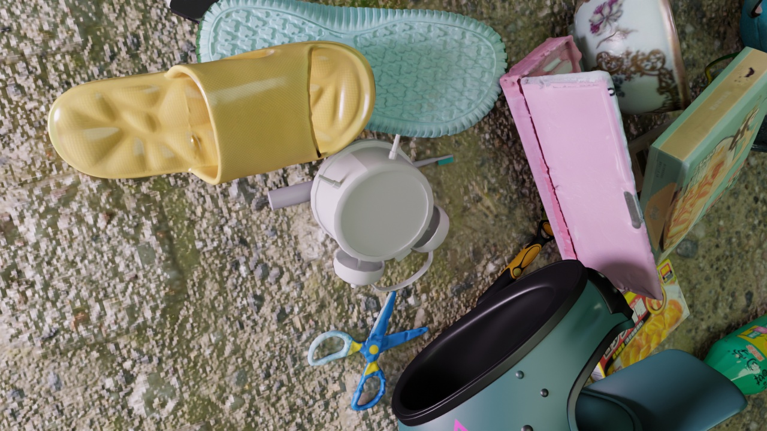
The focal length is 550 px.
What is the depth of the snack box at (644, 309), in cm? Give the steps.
Endpoints: (680, 288), (588, 381)
Physical span ≈ 14.4 cm
Apparent span = √((680 − 588)² + (381 − 288)²) = 131 px
Depth = focal length × physical span / apparent span = 550 × 14.4 / 131 = 60.5 cm
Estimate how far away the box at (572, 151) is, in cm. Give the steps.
Endpoints: (550, 37), (641, 295)
Physical span ≈ 25.2 cm
Apparent span = √((641 − 550)² + (295 − 37)²) = 274 px
Depth = focal length × physical span / apparent span = 550 × 25.2 / 274 = 50.6 cm
